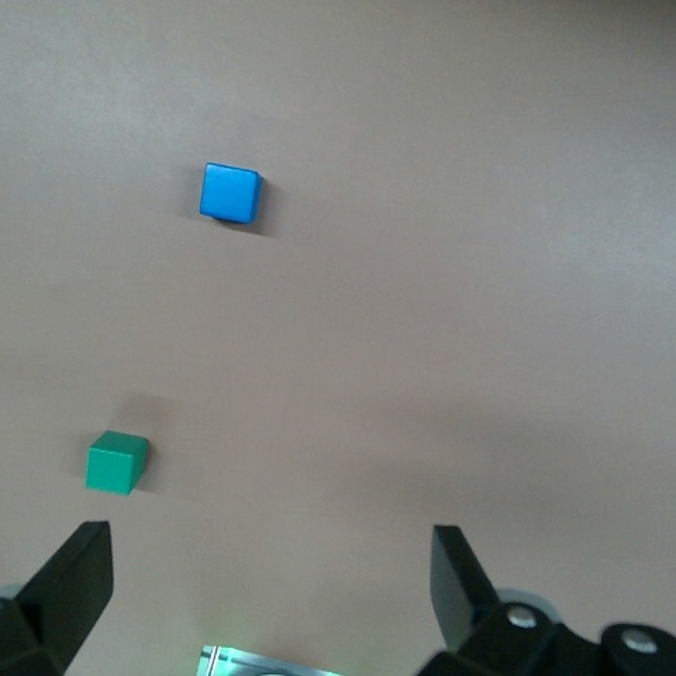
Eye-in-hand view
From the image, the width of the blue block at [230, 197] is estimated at 54 millimetres.
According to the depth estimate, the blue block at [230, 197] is 531 millimetres from the camera.
